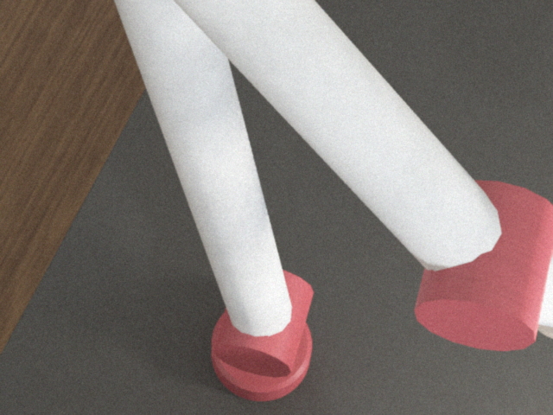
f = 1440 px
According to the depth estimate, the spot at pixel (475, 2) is 5 ft from the camera.
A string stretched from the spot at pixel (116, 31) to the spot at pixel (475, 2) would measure 3 ft.
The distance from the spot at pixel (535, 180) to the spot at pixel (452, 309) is 2 ft.
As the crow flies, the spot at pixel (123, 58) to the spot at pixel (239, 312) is 4 ft.
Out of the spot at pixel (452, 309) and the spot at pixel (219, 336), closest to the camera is the spot at pixel (452, 309).
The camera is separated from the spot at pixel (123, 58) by 8 ft.
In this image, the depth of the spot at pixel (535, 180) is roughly 5 ft.
